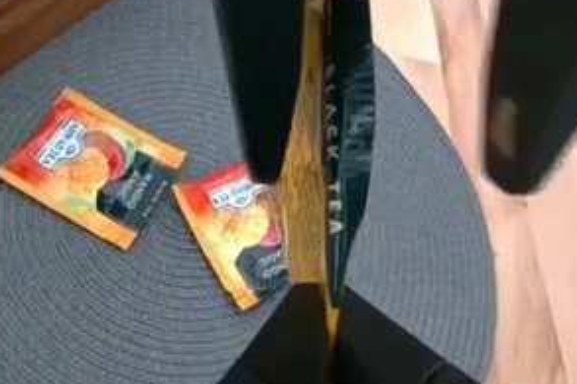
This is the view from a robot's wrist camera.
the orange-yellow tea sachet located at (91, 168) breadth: 7 centimeters.
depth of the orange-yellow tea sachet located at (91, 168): 33 centimeters.
